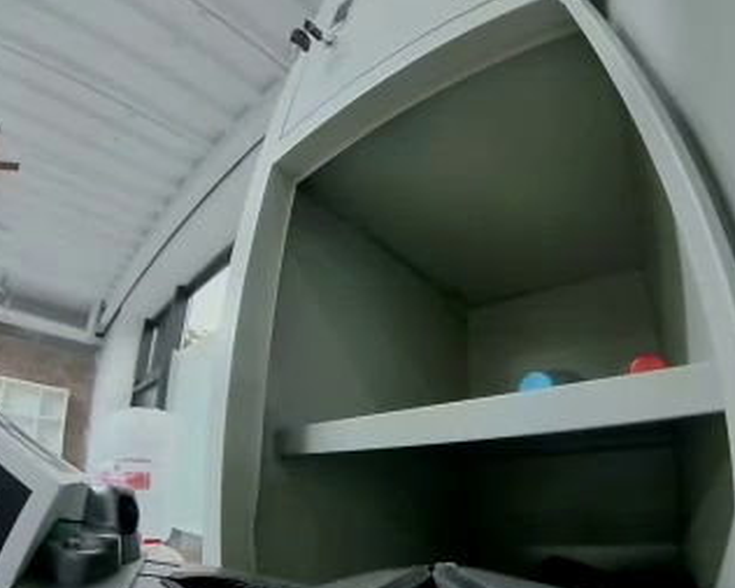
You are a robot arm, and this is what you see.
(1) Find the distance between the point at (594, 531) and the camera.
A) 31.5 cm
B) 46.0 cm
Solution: A
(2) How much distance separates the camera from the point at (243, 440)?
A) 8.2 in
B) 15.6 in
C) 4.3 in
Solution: A
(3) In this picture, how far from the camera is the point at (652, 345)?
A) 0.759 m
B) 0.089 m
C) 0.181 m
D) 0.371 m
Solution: D
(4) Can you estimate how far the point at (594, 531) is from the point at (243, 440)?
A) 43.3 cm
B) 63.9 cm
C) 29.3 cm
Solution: A
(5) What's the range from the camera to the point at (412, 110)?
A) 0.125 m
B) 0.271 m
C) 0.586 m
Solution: B
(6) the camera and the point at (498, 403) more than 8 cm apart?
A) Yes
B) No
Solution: A
